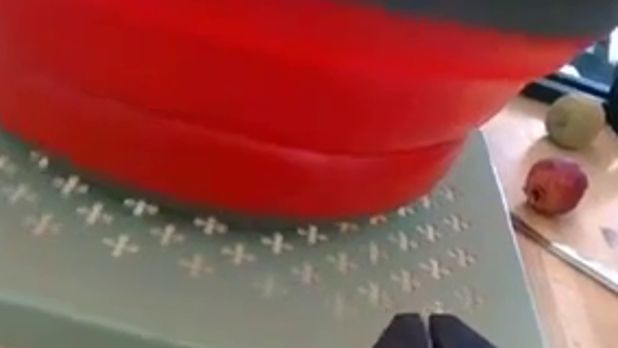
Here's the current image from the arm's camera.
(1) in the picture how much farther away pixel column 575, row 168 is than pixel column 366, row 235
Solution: ~37.3 cm
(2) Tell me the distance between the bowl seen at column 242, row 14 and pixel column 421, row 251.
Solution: ~9.4 cm
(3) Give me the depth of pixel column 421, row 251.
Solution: ~18.1 cm
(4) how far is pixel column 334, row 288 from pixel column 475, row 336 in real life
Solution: ~6.6 cm
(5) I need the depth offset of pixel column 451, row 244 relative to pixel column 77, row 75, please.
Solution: ~5.7 cm
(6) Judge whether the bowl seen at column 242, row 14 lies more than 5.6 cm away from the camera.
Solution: Yes
